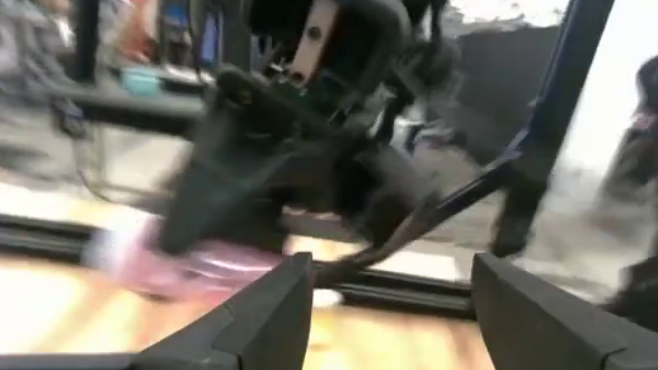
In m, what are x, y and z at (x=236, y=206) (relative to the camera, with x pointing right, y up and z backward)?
(-0.033, -0.008, -0.151)

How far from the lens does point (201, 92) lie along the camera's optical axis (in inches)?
36.06

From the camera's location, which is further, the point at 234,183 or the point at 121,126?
the point at 121,126

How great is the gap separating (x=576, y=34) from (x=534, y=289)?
45.2 cm

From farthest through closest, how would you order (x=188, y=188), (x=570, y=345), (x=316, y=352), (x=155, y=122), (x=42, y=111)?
(x=42, y=111)
(x=155, y=122)
(x=316, y=352)
(x=188, y=188)
(x=570, y=345)

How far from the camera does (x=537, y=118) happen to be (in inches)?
17.80

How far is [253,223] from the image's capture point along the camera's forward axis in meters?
0.188

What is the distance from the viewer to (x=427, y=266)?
63.5cm

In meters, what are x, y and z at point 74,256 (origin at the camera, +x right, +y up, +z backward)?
(-0.308, -0.087, -0.514)

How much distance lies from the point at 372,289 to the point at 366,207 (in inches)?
13.65

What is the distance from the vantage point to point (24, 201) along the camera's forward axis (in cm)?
62.1

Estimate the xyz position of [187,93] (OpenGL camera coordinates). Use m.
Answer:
(-0.297, 0.193, -0.895)

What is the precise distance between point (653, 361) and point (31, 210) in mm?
717

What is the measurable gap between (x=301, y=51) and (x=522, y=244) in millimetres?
435

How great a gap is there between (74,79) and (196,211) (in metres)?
0.822

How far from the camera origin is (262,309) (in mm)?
73

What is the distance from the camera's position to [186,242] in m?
0.138

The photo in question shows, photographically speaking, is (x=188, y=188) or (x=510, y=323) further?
(x=188, y=188)

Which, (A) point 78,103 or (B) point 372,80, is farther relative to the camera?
(A) point 78,103

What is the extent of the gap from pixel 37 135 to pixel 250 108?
378.3cm

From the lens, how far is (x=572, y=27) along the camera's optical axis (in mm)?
425

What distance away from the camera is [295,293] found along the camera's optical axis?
8.6cm

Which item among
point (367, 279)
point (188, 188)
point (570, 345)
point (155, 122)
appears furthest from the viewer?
point (155, 122)
